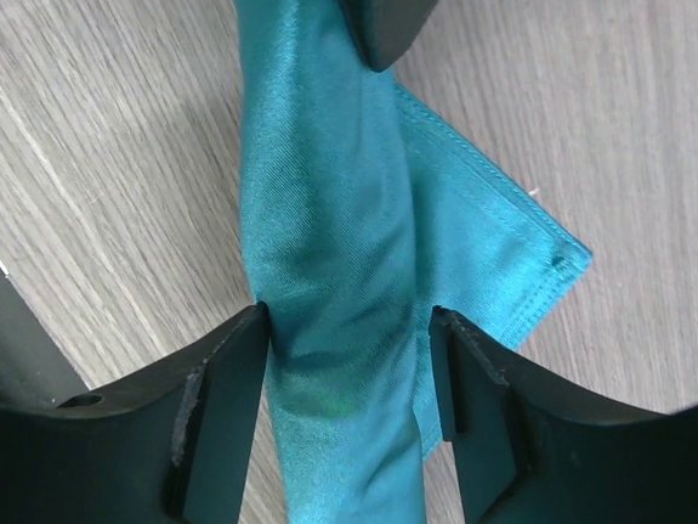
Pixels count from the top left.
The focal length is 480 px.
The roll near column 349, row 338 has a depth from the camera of 14.4 cm.
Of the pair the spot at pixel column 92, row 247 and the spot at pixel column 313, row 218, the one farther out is the spot at pixel column 92, row 247.
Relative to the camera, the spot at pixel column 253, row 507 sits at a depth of 19.9 cm.
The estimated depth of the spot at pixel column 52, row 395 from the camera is 17.5 cm.
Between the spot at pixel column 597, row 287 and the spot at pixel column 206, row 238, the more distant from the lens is the spot at pixel column 597, row 287.
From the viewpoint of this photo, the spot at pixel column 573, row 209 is 17.7 cm away.
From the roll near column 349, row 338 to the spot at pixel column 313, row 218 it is 3.9 cm.
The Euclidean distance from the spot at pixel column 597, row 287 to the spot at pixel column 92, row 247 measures 18.8 cm.
